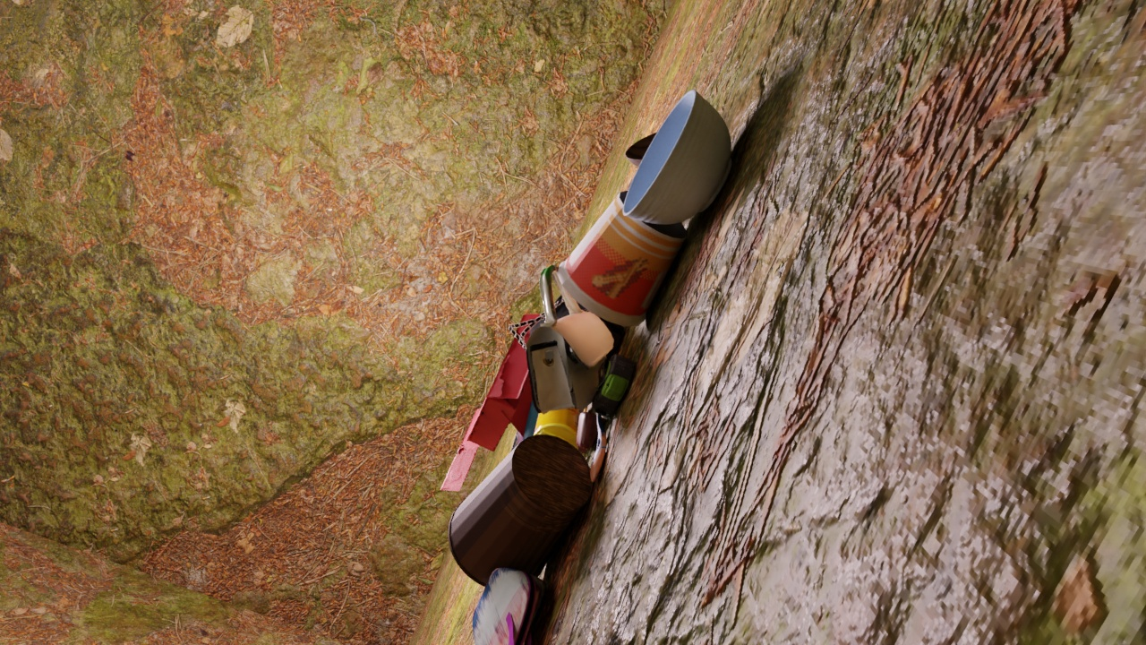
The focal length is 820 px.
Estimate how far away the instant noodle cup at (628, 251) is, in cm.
99.1
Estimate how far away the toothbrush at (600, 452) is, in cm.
95.5
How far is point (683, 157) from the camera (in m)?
0.853
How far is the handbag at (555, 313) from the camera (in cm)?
116.9
